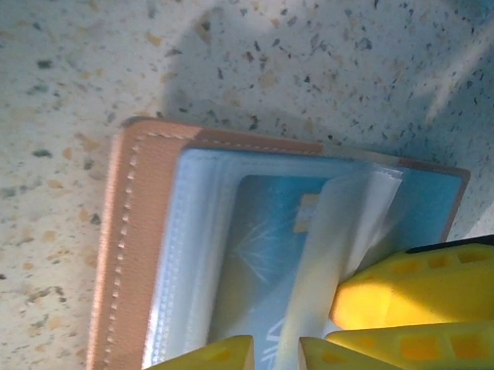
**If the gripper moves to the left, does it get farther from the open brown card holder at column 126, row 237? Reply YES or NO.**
NO

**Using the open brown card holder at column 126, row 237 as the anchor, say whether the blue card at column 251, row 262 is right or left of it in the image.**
Right

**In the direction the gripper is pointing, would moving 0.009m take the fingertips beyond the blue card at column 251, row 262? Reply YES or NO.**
NO

